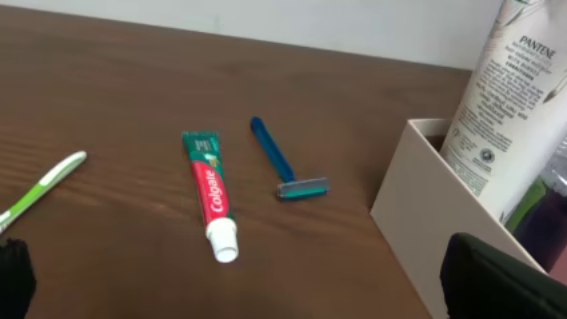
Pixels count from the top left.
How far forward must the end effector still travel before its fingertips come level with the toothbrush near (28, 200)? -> 18.2 cm
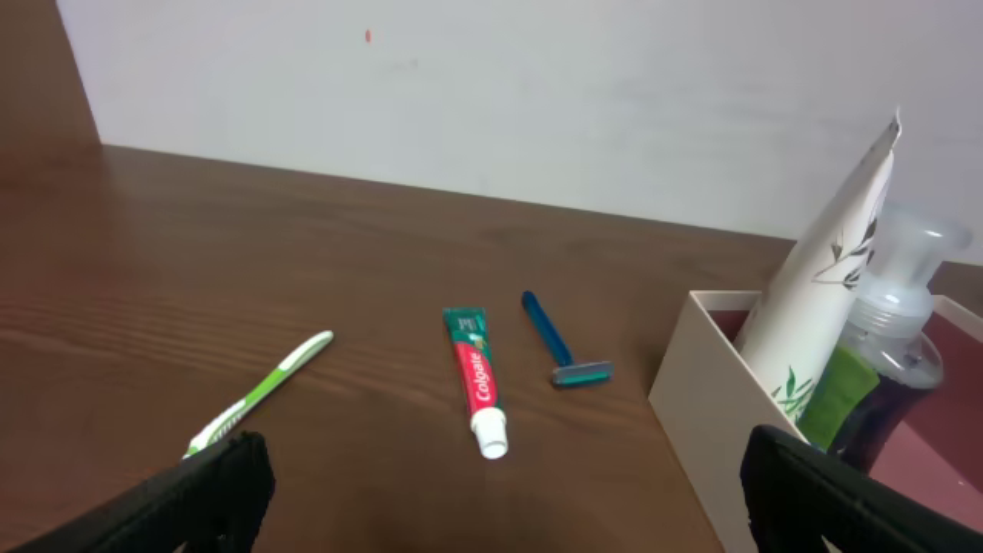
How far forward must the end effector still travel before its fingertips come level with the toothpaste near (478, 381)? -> 18.6 cm
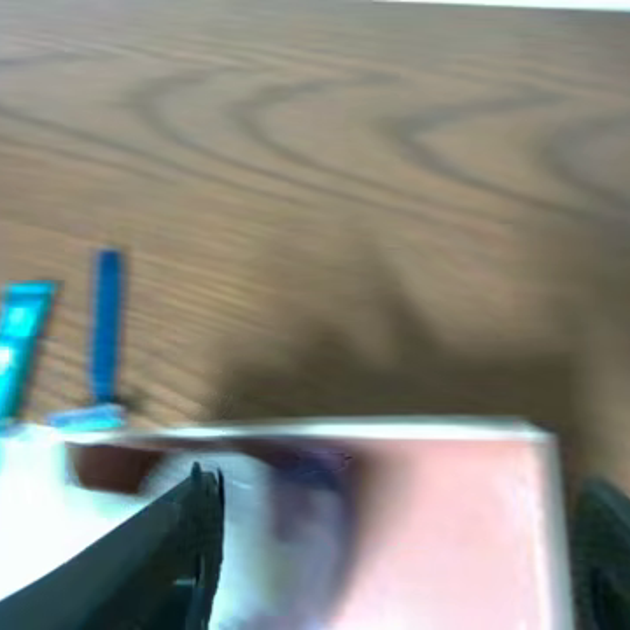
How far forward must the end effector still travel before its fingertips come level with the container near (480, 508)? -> 13.1 cm
